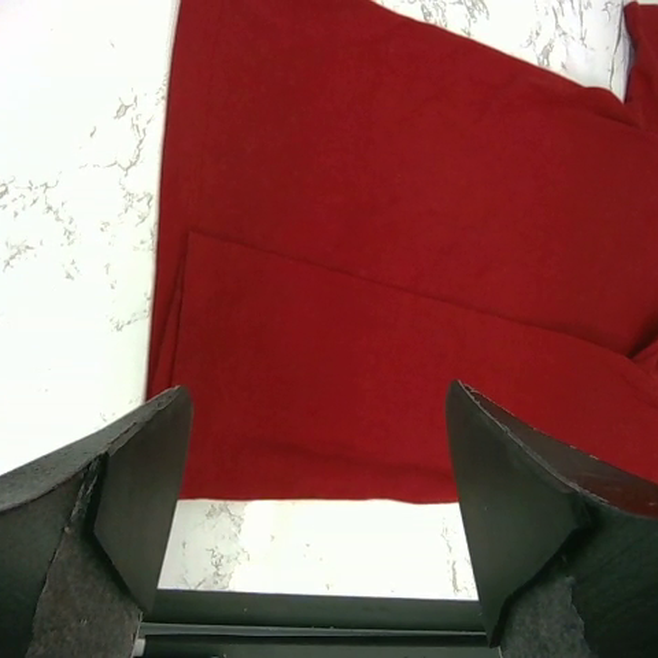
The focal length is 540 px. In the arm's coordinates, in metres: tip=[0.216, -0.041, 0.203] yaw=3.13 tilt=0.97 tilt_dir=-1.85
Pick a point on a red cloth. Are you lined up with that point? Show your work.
Red cloth: pixel (403, 211)
Spot straight below the gripper: (206, 373)
Error right in the picture ~ 0.137 m
Error up in the picture ~ 0.112 m
Picture right, in the arm's axes = (cos(yaw), sin(yaw)) = (cos(3.13), sin(3.13)) = (-1.000, 0.012)
Picture up, in the arm's axes = (-sin(yaw), cos(yaw)) = (-0.012, -1.000)
Move = error right * picture right + error up * picture up = 0.137 * (-1.000, 0.012) + 0.112 * (-0.012, -1.000) = (-0.138, -0.110) m
Target = tip + move = (0.216, -0.041) + (-0.138, -0.110) = (0.078, -0.151) m
Distance to move = sqrt((-0.138)**2 + (-0.110)**2) = 0.176 m
Lined up (within 0.02 m)? 0.176 >= 0.02, so no
